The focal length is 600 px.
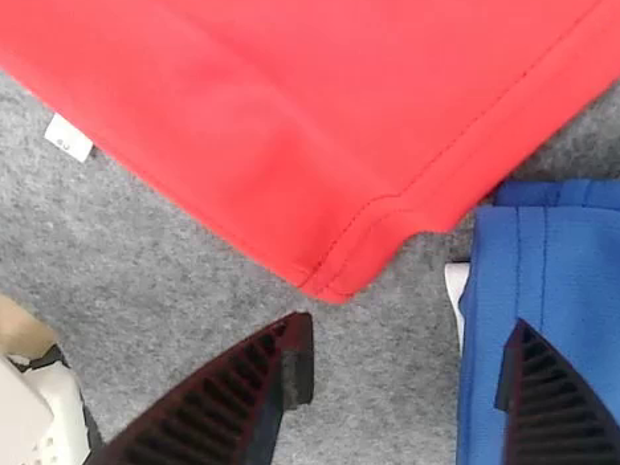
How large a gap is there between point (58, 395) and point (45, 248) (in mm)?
63

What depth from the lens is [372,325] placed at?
20.8cm

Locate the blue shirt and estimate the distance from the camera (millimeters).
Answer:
(618, 355), 159 millimeters

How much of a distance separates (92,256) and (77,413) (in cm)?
7.5

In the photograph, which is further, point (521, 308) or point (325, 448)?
point (325, 448)

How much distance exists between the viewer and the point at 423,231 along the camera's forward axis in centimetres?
18.8

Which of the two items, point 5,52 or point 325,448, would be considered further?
point 325,448

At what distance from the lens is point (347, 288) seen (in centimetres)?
19.1

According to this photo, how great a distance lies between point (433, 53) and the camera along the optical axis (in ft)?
0.515

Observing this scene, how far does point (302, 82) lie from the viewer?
0.553 feet

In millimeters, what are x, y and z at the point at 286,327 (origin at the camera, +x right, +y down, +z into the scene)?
(-5, 21, 130)

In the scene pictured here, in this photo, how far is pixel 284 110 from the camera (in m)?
0.173

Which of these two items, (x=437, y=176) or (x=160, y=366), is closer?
(x=437, y=176)

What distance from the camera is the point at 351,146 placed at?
0.174 m

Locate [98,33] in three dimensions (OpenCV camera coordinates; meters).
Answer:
(-0.060, -0.056, 0.175)

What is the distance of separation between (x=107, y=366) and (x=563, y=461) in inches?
7.64

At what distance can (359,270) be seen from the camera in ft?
0.618

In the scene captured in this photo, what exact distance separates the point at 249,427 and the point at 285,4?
0.363 feet
